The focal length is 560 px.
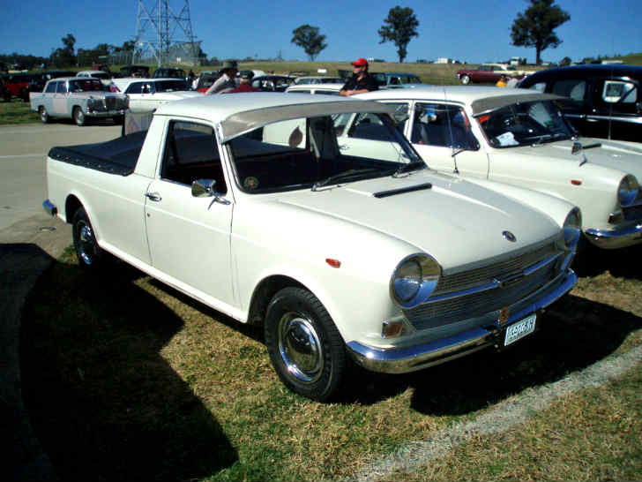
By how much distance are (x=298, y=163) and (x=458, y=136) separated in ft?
8.44

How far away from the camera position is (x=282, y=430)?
10.1ft

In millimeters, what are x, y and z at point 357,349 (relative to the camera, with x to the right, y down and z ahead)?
(184, 544, 2820)

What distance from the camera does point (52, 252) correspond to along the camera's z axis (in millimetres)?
6008

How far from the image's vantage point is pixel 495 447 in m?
2.89

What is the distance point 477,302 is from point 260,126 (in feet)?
5.77

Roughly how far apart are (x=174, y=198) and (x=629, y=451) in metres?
3.14

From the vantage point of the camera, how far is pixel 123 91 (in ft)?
65.7

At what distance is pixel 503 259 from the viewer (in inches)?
121

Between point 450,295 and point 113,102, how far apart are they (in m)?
14.9

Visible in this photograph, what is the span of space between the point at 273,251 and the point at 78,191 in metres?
2.73

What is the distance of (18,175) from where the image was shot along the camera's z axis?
33.4ft

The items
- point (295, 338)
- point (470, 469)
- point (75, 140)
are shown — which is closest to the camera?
point (470, 469)

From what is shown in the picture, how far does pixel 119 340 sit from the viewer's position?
4.15 m

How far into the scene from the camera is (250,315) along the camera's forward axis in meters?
3.51

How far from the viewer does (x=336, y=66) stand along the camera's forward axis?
2468 inches

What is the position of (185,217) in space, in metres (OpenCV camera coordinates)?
(-0.93, -0.16, 3.83)

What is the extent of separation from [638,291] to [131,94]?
1722 centimetres

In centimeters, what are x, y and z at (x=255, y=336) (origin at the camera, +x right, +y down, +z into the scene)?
(-50, 72, 423)

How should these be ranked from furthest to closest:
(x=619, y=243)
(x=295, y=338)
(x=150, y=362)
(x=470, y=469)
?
1. (x=619, y=243)
2. (x=150, y=362)
3. (x=295, y=338)
4. (x=470, y=469)

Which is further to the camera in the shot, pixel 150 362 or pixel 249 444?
pixel 150 362

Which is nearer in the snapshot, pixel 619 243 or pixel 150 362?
pixel 150 362
